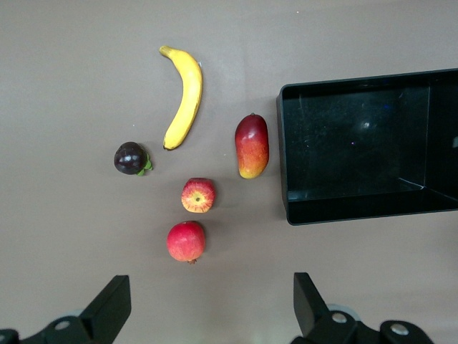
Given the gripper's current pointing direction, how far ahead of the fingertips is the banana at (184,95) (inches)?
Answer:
Roughly 13.9 inches
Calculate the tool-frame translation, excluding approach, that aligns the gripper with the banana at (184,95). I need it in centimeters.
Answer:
7.5 centimeters left, 17.5 centimeters up
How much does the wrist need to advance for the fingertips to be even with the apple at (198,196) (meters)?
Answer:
Roughly 0.353 meters
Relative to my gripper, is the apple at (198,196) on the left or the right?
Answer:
Left
